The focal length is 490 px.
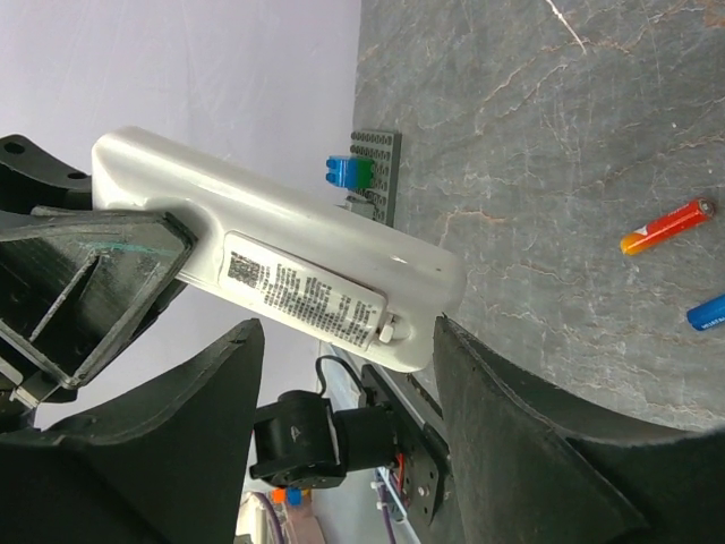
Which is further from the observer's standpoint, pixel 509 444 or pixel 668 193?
pixel 668 193

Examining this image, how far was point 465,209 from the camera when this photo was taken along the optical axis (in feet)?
1.308

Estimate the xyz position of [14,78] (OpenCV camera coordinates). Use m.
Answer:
(-0.412, -0.228, 0.563)

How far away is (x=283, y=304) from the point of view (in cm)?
16.4

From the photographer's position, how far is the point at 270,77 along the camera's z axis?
0.657 metres

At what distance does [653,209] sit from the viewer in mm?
241

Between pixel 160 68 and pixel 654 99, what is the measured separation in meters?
0.571

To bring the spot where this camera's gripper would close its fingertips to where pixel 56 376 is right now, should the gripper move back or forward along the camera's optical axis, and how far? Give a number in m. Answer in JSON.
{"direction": "forward", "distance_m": 0.033}

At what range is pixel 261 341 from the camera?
0.477 ft

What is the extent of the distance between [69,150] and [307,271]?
0.589m

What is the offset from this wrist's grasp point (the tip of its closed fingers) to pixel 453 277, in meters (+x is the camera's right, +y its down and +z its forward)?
(0.033, -0.016, 0.004)

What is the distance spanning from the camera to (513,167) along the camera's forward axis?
0.339 m

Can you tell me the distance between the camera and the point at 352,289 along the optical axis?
154mm

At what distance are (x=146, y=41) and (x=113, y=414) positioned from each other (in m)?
0.646

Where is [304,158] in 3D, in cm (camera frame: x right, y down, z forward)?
(-8.5, -16.4, 70.6)

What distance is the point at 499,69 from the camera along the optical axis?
1.155ft

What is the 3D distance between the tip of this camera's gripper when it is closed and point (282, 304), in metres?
0.027

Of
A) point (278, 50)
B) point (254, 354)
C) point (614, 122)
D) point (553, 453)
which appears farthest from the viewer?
point (278, 50)

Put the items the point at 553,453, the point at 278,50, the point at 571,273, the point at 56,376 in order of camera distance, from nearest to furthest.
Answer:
the point at 553,453, the point at 56,376, the point at 571,273, the point at 278,50

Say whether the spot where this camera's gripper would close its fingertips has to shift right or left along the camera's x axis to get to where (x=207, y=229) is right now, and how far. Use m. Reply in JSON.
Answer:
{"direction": "left", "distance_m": 0.045}

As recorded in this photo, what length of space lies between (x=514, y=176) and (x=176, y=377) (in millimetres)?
294

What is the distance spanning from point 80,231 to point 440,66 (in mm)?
356

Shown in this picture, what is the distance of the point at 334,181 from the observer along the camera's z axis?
0.571 metres

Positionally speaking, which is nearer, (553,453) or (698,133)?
(553,453)

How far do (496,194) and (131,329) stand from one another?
268 mm

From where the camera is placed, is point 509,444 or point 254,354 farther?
point 254,354

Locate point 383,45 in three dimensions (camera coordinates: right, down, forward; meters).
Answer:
(0.023, -0.252, 0.545)
